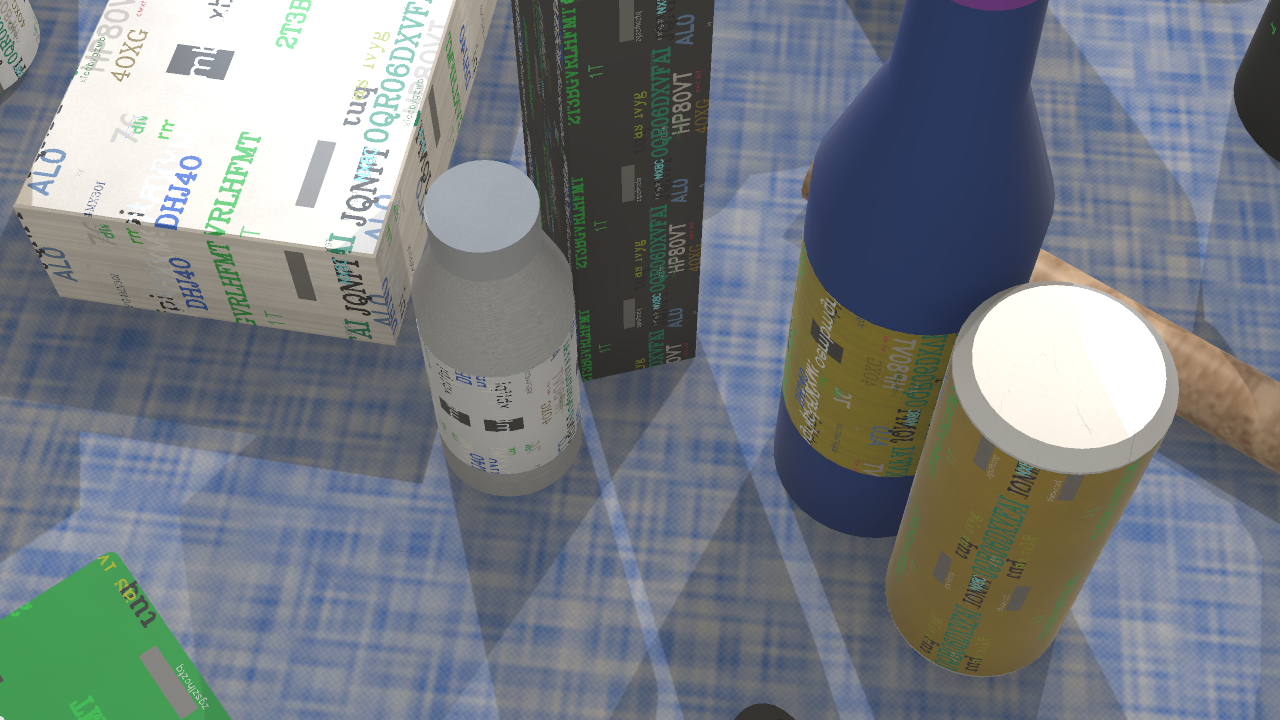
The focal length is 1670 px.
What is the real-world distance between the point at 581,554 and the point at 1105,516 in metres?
0.170

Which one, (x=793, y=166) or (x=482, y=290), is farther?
(x=793, y=166)

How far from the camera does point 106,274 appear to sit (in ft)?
1.781

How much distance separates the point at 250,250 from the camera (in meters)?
0.516

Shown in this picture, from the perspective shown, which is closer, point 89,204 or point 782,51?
point 89,204

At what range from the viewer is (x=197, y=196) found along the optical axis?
51.9 centimetres

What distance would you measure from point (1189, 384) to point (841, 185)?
0.178m

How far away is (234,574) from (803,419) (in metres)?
0.179

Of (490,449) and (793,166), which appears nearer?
(490,449)

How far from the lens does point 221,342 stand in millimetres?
552

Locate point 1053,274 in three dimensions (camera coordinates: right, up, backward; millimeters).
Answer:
(133, 27, -535)

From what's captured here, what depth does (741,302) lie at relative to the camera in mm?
560

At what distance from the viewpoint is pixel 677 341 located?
536 millimetres

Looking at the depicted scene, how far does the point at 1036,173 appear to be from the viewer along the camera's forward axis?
1.283ft

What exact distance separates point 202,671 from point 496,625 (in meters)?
0.087

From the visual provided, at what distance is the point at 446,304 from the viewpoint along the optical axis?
1.460ft

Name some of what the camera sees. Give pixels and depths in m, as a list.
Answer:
- bottle (497, 331): 0.446 m

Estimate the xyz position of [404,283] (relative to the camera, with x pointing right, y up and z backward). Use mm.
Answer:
(-78, 25, -550)
